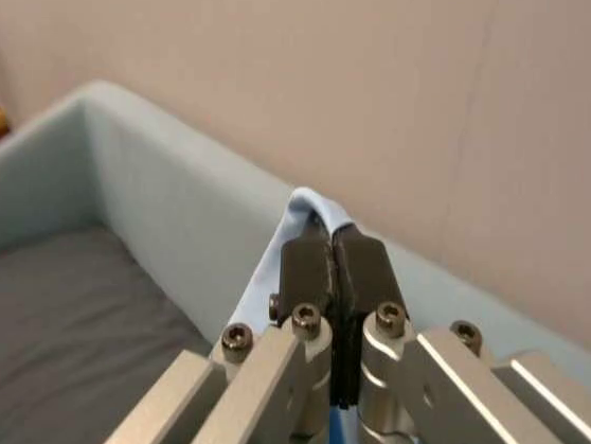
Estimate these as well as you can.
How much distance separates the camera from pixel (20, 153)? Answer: around 104.4 centimeters
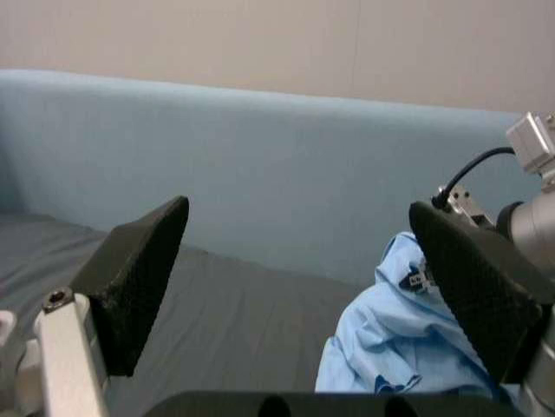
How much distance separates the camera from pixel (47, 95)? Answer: around 60.7 centimeters
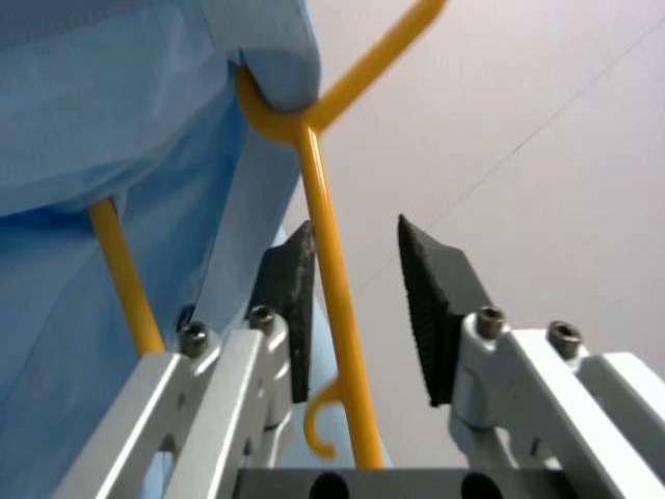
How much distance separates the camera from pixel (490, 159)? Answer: around 61.5 centimeters
